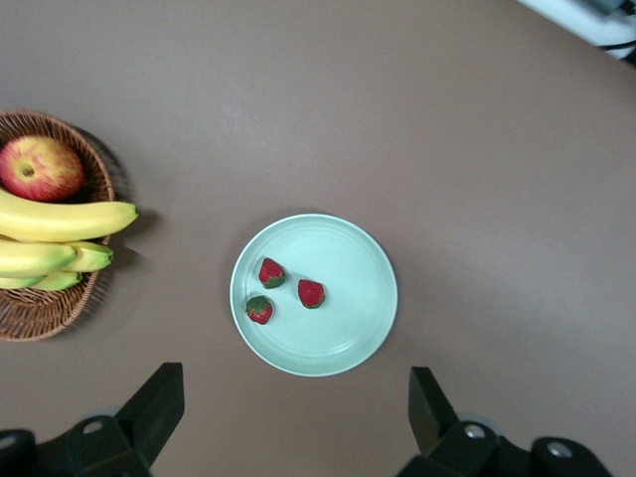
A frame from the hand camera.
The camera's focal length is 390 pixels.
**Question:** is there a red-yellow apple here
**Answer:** Yes.

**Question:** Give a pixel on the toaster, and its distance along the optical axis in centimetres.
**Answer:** I don't see a toaster.

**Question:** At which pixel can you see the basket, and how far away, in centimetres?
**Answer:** (x=46, y=312), 48.3 centimetres

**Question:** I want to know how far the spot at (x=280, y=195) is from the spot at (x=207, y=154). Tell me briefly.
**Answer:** About 10.1 centimetres, straight-line.

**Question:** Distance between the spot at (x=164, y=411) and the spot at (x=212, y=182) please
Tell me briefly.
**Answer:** Somewhere around 37.0 centimetres.

